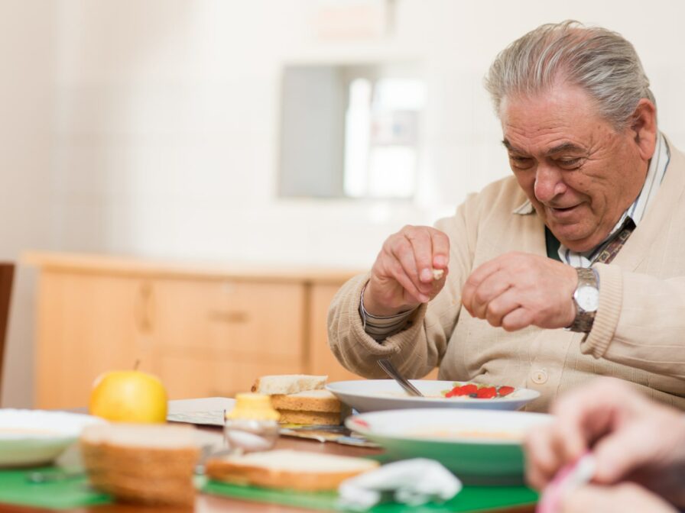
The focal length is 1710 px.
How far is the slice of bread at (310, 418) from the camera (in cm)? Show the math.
Opposite edges: (279, 416), (343, 420)
Real size ≈ 6.9 cm
Size in pixels = √((343 − 279)² + (420 − 416)²) = 64 px
Distance = focal length × real size / size in pixels = 1710 × 6.9 / 64 = 184.4 cm
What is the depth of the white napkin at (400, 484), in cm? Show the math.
Opposite edges: (337, 493), (457, 477)
Real size ≈ 10.3 cm
Size in pixels = √((457 − 337)² + (493 − 477)²) = 121 px
Distance = focal length × real size / size in pixels = 1710 × 10.3 / 121 = 145.6 cm
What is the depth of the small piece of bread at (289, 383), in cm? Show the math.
Opposite edges: (252, 385), (326, 383)
Real size ≈ 8.1 cm
Size in pixels = √((326 − 252)² + (385 − 383)²) = 74 px
Distance = focal length × real size / size in pixels = 1710 × 8.1 / 74 = 187.2 cm
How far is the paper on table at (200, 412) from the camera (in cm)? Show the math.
Opposite edges: (168, 406), (232, 406)
Real size ≈ 7.2 cm
Size in pixels = 232 − 168 = 64 px
Distance = focal length × real size / size in pixels = 1710 × 7.2 / 64 = 192.4 cm
